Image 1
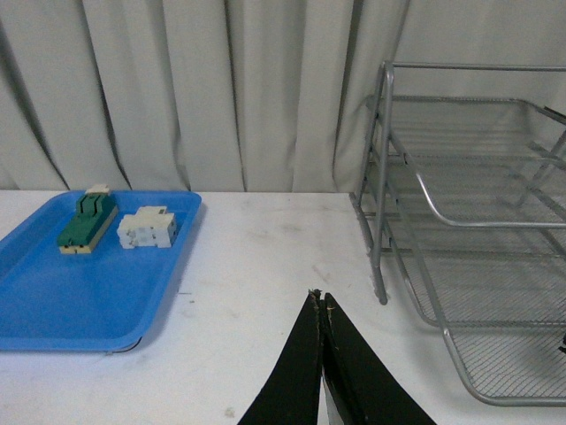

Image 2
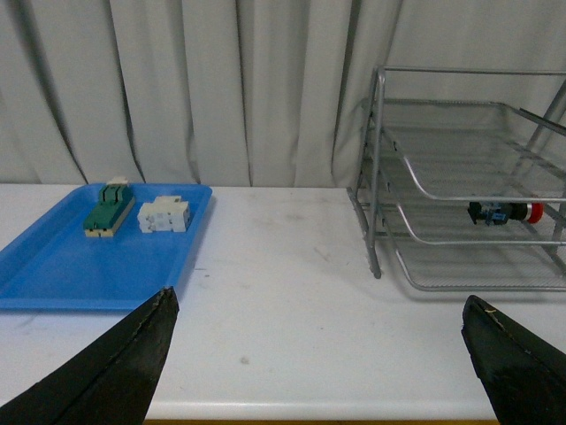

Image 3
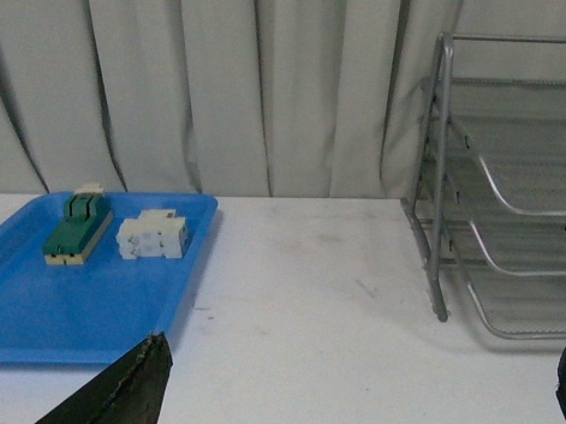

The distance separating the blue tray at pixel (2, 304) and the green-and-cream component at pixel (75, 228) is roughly 13 cm.
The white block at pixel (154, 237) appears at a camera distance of 60 cm.
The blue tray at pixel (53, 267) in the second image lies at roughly 52 cm from the camera.
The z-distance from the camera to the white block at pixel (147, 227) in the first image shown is 53 cm.
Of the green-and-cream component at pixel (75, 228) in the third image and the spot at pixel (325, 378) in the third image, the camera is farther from the green-and-cream component at pixel (75, 228) in the third image.
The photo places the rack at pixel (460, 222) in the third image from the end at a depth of 33 cm.
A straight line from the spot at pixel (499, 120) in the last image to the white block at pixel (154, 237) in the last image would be 48 cm long.
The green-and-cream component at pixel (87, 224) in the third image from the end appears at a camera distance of 55 cm.
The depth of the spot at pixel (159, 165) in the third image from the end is 64 cm.
